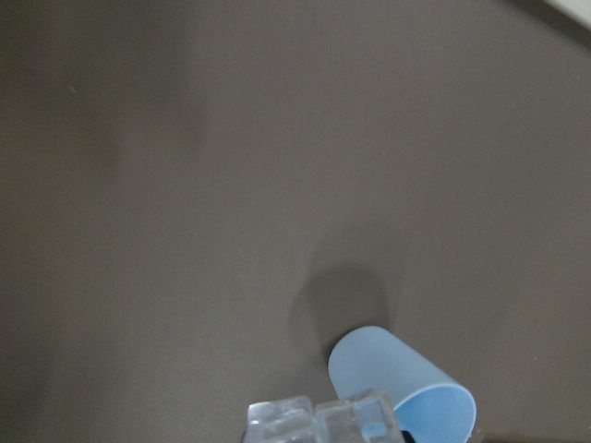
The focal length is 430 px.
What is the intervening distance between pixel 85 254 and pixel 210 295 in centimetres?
7.6

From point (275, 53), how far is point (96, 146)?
106 mm

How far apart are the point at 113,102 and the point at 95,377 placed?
163 mm

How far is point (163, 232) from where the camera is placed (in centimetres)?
24.6

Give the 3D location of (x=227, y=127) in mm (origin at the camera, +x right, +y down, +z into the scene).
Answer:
(-38, -53, 238)

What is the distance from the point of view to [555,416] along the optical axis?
0.46 metres

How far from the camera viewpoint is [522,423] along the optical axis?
43.8cm

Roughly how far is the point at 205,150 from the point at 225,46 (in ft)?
0.18

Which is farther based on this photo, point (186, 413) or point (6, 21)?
point (186, 413)

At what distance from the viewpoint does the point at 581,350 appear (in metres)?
0.43

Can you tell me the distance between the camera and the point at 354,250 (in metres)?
0.29

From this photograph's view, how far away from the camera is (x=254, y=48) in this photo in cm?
22.9

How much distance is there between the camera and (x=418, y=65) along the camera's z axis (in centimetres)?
26.5

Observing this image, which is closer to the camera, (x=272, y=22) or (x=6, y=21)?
(x=6, y=21)

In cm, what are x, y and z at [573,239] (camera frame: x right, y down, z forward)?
(24.0, 1.3, 37.0)

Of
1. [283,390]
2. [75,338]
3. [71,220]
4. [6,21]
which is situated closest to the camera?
[6,21]

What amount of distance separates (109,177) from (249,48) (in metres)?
0.10

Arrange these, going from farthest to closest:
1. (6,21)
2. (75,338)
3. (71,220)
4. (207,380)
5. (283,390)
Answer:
(283,390) > (207,380) > (75,338) > (71,220) > (6,21)

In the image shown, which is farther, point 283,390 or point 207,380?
point 283,390

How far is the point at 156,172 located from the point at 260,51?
8.6cm

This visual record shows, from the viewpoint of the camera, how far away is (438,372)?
0.26m

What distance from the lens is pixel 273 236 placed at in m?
0.27

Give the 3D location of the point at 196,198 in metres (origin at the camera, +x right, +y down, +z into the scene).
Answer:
(-0.057, -0.014, 0.246)
